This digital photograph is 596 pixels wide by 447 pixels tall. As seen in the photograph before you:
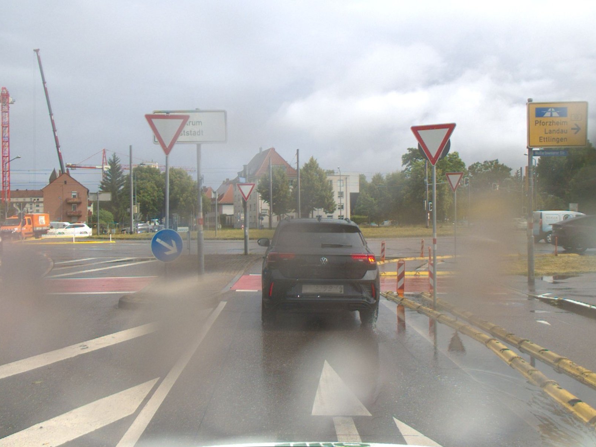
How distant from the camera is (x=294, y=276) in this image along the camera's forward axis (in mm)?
8468

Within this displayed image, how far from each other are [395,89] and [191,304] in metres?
5.28

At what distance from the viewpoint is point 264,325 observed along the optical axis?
8.43m

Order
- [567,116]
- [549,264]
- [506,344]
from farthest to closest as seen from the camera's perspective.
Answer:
[549,264], [567,116], [506,344]

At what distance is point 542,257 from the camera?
70.6ft

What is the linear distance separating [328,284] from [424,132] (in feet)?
13.9

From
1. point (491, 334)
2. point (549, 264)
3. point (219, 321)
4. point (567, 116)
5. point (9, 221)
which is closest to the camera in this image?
point (491, 334)

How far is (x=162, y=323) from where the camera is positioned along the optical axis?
886 centimetres

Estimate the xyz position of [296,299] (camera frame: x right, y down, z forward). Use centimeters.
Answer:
(-2, 100, 833)

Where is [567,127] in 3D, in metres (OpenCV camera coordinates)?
(6.83, -2.32, 15.30)

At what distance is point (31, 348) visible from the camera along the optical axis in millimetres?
7568

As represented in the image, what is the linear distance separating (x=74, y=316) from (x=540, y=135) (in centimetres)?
1180

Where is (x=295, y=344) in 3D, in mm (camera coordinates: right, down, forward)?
(-27, 1564, 8208)

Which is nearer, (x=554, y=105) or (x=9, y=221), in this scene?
(x=554, y=105)

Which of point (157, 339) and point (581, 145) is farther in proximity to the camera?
point (581, 145)

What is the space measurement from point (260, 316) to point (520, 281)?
9308 millimetres

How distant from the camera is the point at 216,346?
296 inches

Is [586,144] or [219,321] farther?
[586,144]

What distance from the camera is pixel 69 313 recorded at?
10.5 meters

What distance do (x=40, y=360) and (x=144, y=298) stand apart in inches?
157

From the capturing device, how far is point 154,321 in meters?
9.03

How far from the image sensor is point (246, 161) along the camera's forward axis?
15.3 meters

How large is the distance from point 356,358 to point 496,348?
188 centimetres
